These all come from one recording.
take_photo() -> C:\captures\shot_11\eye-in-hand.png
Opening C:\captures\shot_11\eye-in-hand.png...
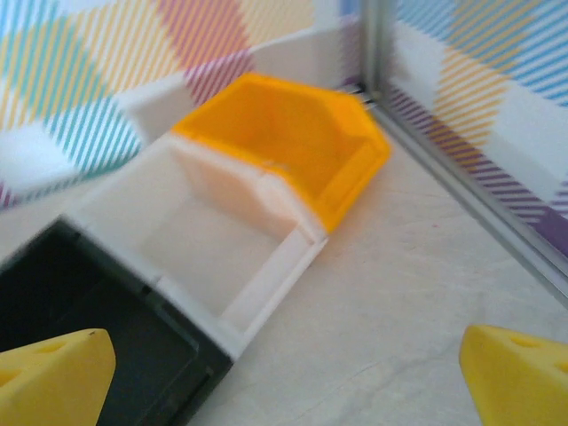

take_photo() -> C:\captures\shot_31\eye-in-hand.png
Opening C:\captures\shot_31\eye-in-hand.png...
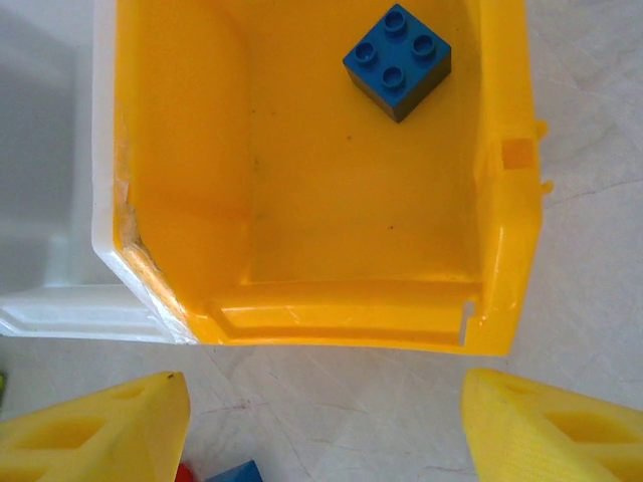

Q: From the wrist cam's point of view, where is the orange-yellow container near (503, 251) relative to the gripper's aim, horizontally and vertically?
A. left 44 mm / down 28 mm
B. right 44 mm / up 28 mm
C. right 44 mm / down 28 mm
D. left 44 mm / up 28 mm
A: B
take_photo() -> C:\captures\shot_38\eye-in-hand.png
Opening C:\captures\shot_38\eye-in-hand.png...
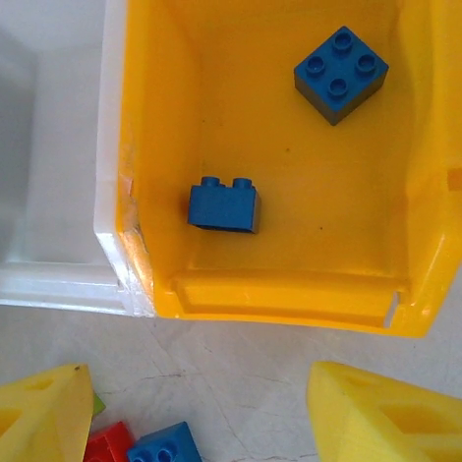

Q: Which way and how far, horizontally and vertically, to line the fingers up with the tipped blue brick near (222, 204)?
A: Right 12 mm / up 5 mm.
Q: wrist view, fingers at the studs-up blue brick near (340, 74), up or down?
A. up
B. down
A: A
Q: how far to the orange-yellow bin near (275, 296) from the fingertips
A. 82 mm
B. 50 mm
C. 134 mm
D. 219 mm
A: A
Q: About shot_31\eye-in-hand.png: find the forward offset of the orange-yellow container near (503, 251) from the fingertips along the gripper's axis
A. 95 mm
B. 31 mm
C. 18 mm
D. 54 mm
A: C
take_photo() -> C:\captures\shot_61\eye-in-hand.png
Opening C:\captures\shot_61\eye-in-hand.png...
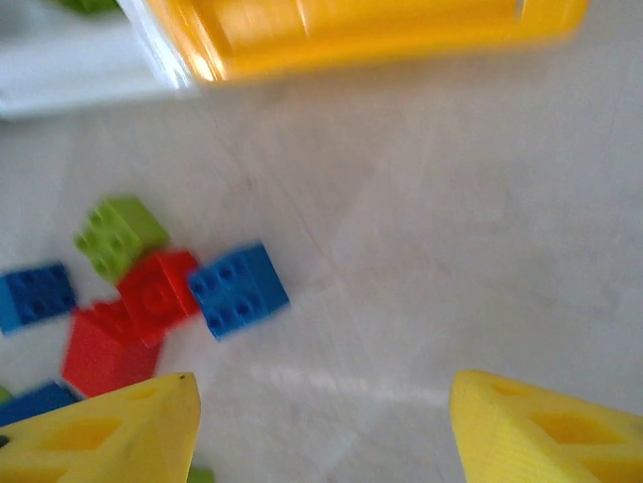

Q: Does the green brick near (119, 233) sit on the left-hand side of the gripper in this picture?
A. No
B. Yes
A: B
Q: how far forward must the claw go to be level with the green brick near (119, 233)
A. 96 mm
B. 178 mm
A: A
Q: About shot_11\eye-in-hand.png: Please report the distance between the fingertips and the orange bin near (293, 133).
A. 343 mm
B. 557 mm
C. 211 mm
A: A
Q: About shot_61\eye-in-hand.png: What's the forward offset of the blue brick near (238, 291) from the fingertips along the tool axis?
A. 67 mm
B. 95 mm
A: A
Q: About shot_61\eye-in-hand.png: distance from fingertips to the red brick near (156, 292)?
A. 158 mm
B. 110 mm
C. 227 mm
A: B
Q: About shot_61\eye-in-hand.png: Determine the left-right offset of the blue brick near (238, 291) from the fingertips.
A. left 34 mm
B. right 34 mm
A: A
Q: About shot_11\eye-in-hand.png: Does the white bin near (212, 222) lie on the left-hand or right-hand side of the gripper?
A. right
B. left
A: B
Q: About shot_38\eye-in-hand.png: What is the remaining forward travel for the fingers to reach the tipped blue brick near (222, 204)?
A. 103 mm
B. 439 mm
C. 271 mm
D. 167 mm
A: A
